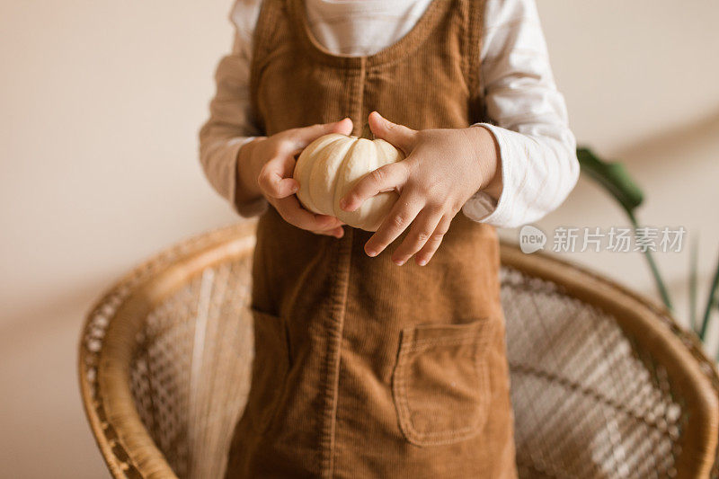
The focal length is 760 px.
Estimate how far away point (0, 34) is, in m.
0.81
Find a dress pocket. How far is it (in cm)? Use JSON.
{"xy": [442, 381], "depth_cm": 64.0}
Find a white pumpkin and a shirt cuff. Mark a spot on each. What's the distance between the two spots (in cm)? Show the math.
White pumpkin: pixel (341, 175), depth ≈ 48.3 cm
Shirt cuff: pixel (509, 189), depth ≈ 53.3 cm
Difference across the image ≈ 11.6 cm
Depth difference = 53.3 − 48.3 = 5.0 cm
Straight-line distance = √(difference across the image² + depth difference²) = √(11.6² + 5.0²) = 12.6 cm
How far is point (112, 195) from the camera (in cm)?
93.5
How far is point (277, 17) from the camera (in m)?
0.61
